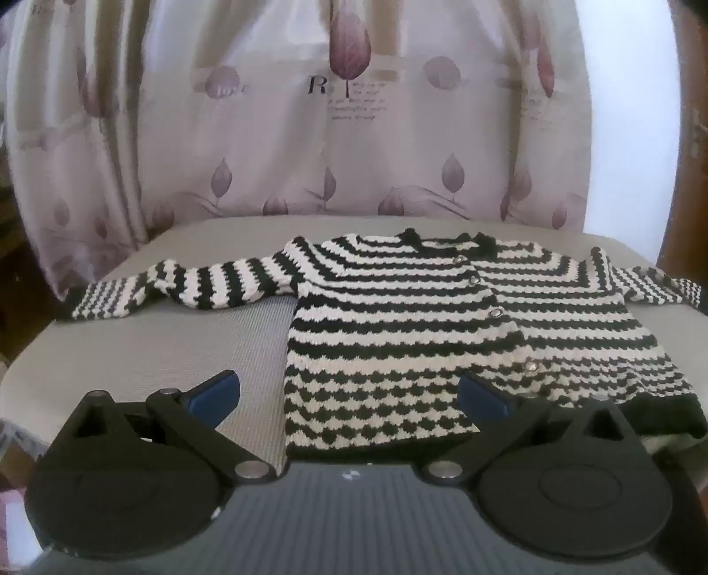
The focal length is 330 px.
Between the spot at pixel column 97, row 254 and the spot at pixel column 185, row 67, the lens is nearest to the spot at pixel column 185, row 67.
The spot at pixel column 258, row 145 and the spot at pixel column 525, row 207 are 61.5 centimeters apart.
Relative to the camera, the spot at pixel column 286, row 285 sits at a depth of 39.2 centimeters.
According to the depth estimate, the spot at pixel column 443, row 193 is 68.6 centimeters from the camera.
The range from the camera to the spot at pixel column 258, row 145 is 63.9 centimeters.
